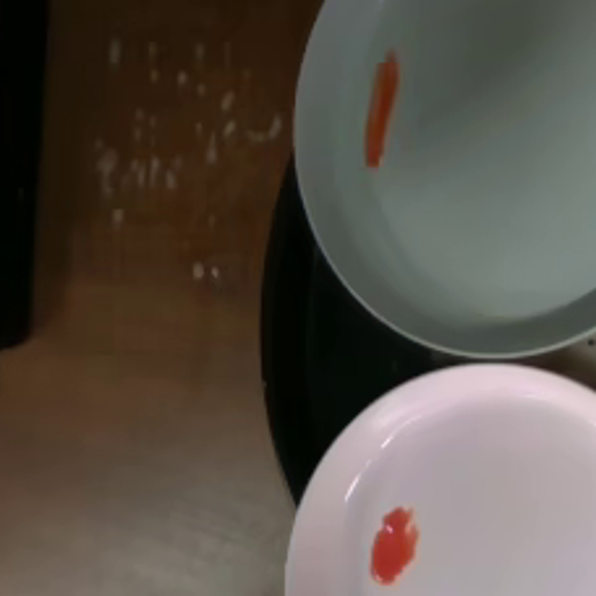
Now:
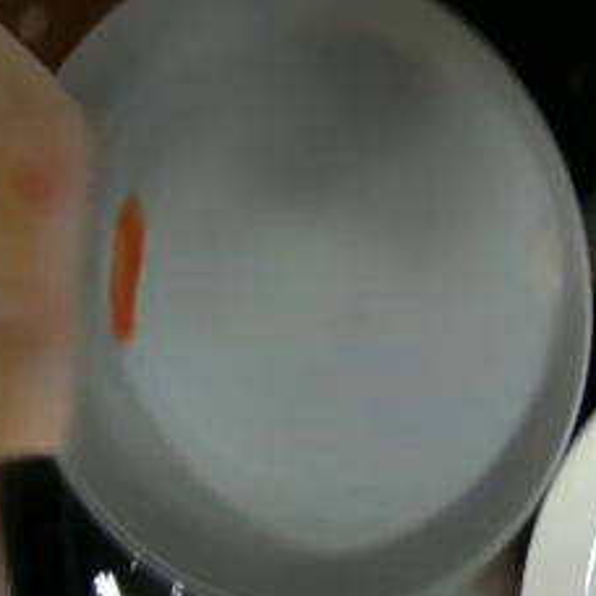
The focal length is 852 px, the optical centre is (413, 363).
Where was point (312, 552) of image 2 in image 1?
[505, 318]
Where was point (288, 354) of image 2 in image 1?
[499, 169]
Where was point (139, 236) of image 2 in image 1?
[393, 84]
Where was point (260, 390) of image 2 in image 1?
[474, 199]
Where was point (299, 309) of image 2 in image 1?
[509, 135]
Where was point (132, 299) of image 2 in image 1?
[382, 133]
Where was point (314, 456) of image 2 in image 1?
[513, 245]
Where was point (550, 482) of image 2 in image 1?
out of view
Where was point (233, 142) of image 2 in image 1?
[470, 12]
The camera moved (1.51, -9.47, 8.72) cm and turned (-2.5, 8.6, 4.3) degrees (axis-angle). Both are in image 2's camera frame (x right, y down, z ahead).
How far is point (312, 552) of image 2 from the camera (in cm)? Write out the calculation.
In image 1: (505, 318)
Lens distortion: small
Corrected for the turn = (505, 318) rotated by (2.5, -8.6, -4.3) degrees = (372, 279)
Shift in y = 279 - 552 = -273 px
Pixels from centre = 279 - 363 = -84 px
Depth = (focal length * move down - pixels from centre * move ahead) / shift = (852 * (-9.47) - (-84) * 8.72) / (-273) = (-8068.44 - (-732.48)) / (-273) = -7335.96 / (-273) = 26.9 cm
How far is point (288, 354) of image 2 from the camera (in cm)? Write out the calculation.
In image 1: (499, 169)
Lens distortion: small
Corrected for the turn = (499, 169) rotated by (2.5, -8.6, -4.3) degrees = (355, 129)
Shift in y = 129 - 354 = -225 px
Pixels from centre = 129 - 363 = -234 px
Depth = (focal length * move down - pixels from centre * move ahead) / shift = (852 * (-9.47) - (-234) * 8.72) / (-225) = (-8068.44 - (-2040.48)) / (-225) = -6027.96 / (-225) = 26.8 cm
